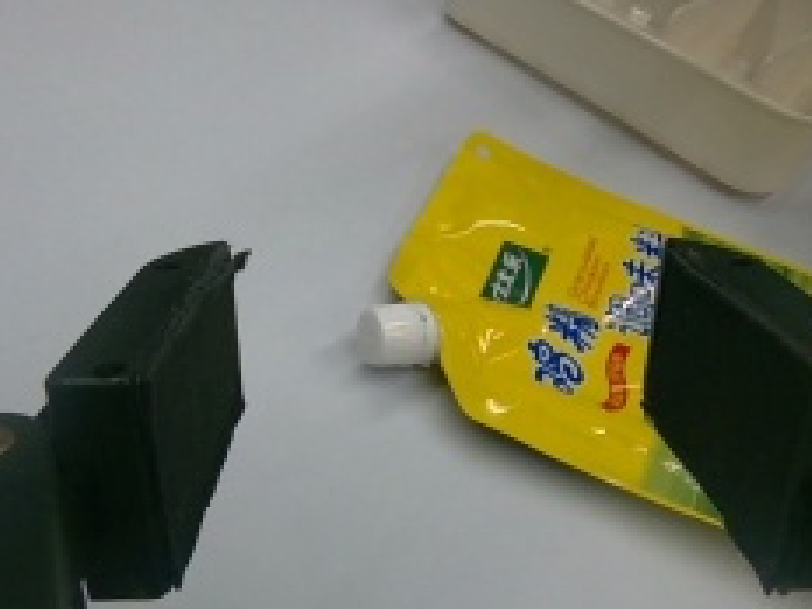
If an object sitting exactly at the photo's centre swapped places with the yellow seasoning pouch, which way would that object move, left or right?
Right.
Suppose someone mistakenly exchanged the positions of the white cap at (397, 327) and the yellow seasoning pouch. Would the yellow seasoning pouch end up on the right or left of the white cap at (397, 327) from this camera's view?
Left.
